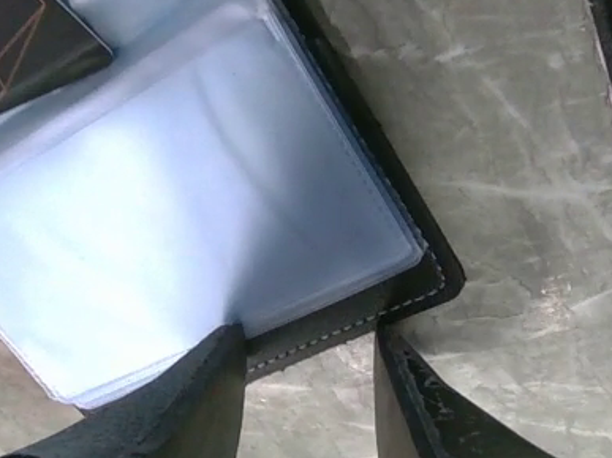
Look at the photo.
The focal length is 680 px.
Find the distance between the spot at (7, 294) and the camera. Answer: 154mm
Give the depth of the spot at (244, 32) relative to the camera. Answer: 123mm
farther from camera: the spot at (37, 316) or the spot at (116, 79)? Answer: the spot at (37, 316)
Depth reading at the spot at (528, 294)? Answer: 137mm
